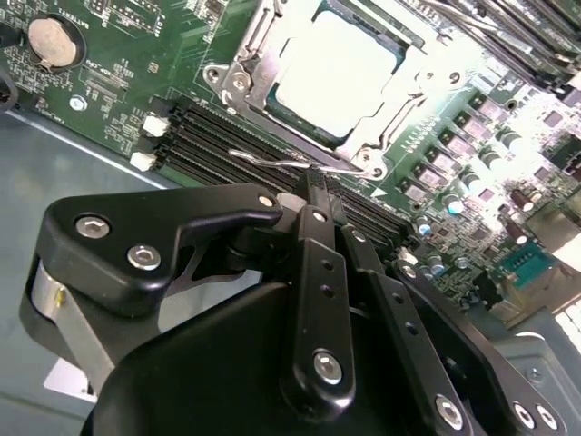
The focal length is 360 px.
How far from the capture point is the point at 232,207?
10.1 centimetres

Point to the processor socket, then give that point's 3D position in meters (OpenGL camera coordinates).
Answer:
(273,82), at (-0.007, 0.059, -0.159)

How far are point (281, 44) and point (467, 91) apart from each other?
0.287ft

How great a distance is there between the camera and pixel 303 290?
0.260 feet

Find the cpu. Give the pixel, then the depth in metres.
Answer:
(336, 68), 0.154 metres

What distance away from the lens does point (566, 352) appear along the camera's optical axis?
0.579 feet

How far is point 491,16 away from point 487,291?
14.8cm

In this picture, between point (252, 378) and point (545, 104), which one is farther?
point (545, 104)

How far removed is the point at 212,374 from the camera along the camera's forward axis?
0.196 feet

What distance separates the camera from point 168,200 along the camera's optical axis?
0.298 ft

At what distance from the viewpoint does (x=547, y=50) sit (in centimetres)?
15.0

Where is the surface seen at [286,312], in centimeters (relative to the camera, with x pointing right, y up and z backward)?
(-0.1, -2.1, -7.9)

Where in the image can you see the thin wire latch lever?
(273, 163)

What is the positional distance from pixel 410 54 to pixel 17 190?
7.05 inches

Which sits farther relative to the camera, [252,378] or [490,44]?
[490,44]

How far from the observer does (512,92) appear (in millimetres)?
163

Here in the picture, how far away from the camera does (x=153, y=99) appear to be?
0.156 metres

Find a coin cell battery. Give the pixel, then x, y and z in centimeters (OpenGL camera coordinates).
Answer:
(48, 41), at (-10.4, 7.6, -15.4)

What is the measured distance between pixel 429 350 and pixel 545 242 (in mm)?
148

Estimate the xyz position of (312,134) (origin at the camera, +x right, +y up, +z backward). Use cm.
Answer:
(1.1, 3.9, -17.5)

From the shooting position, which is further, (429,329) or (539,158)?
(539,158)
